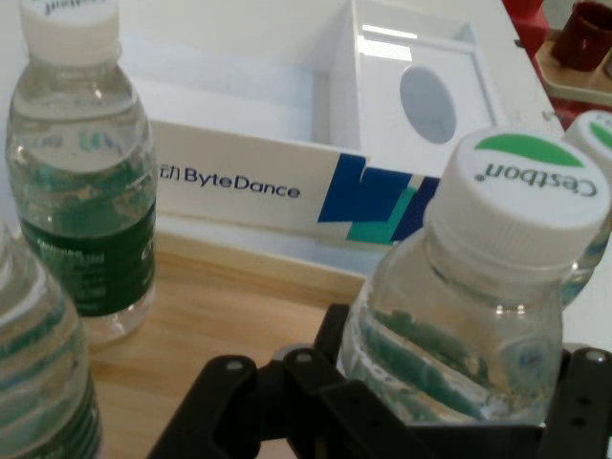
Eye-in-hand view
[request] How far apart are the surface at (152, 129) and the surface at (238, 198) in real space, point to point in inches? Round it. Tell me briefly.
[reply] About 3in.
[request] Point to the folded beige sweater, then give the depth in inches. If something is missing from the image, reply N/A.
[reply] N/A
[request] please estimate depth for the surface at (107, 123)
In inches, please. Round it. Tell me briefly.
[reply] Depth: 9in.
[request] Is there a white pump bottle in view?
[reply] No.
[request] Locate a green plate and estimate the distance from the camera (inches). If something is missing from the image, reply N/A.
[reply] N/A
